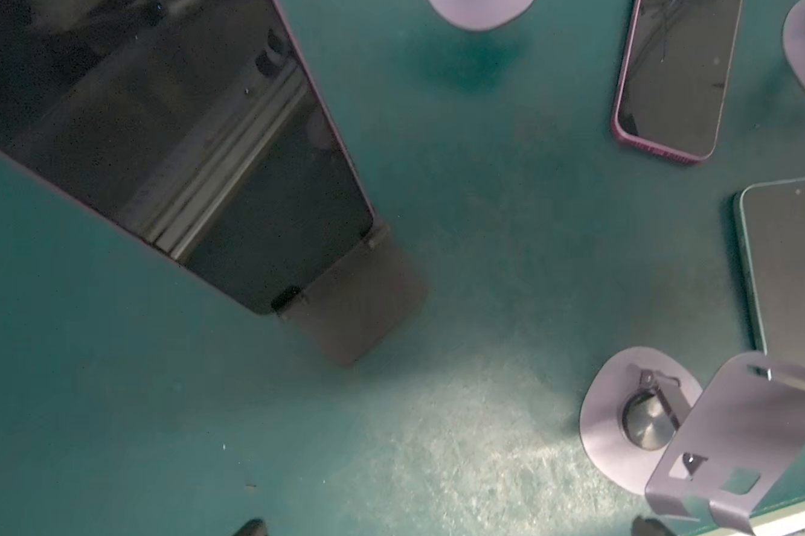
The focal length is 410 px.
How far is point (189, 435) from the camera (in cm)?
22.7
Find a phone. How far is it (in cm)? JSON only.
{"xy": [688, 2], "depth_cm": 27.5}
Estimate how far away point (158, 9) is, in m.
0.089
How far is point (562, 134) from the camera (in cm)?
26.5
